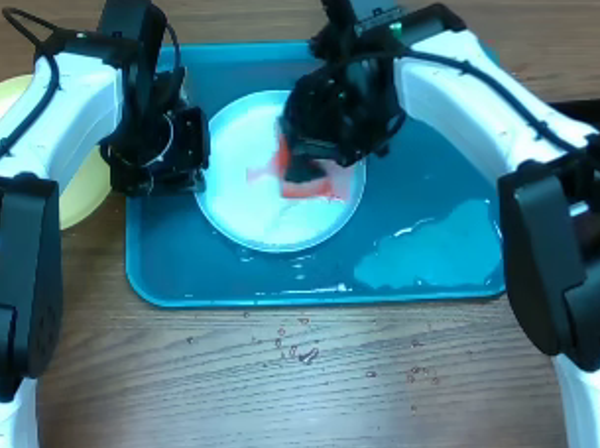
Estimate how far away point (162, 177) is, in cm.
85.2
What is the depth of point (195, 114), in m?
0.86
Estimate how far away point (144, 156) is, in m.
0.82
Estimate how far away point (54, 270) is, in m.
0.55
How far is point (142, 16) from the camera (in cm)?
78.1
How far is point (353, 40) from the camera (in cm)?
79.4
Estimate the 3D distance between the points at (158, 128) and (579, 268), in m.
0.41
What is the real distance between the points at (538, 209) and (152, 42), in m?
0.40
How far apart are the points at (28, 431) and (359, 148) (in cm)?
41.5
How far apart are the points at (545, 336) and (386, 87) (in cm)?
24.4
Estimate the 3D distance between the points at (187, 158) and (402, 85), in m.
0.24
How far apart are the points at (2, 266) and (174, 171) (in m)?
0.34
